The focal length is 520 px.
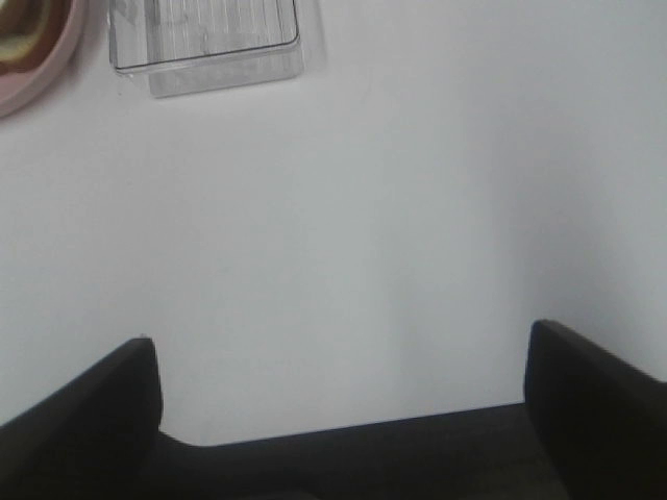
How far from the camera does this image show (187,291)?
0.367 metres

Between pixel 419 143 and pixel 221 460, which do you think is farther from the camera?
pixel 419 143

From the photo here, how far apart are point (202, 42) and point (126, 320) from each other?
0.723 feet

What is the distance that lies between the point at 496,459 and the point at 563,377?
0.258 m

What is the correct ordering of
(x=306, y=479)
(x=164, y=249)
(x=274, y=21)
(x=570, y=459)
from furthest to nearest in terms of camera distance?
(x=274, y=21)
(x=164, y=249)
(x=306, y=479)
(x=570, y=459)

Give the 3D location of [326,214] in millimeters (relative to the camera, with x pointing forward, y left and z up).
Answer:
(375, 5, 13)

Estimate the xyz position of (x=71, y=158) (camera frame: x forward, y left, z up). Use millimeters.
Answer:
(397, 198, 55)

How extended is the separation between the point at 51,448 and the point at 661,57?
44.9 centimetres

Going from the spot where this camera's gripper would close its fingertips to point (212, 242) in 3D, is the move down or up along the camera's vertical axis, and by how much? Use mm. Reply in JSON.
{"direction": "up", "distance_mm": 24}

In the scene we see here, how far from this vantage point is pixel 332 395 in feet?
1.124

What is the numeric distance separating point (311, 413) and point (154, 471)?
10.6cm

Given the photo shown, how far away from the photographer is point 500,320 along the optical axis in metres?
0.348

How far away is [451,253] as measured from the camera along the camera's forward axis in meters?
0.362

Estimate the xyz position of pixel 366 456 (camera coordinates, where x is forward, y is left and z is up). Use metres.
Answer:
(0.333, -0.021, -0.143)

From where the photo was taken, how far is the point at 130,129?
15.76 inches

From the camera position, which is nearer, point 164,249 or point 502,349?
point 502,349

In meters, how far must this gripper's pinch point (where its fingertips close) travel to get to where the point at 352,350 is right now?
0.234

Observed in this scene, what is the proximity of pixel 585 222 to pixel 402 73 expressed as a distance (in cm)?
17.0

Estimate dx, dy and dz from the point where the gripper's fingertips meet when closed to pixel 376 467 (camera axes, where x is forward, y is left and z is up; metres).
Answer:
(0.211, -0.027, -0.117)

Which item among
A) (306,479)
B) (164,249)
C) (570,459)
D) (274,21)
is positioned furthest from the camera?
(274,21)

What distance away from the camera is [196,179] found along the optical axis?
38.7 centimetres

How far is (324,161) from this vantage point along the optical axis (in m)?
0.384

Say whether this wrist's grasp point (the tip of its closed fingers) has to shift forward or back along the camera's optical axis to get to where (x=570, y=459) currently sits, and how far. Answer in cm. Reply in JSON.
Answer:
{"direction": "back", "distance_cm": 1.8}

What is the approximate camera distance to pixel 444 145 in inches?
15.02

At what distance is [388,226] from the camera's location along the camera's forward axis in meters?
0.369

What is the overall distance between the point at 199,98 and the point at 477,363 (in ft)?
0.917

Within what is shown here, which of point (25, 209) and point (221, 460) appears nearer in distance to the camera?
point (221, 460)
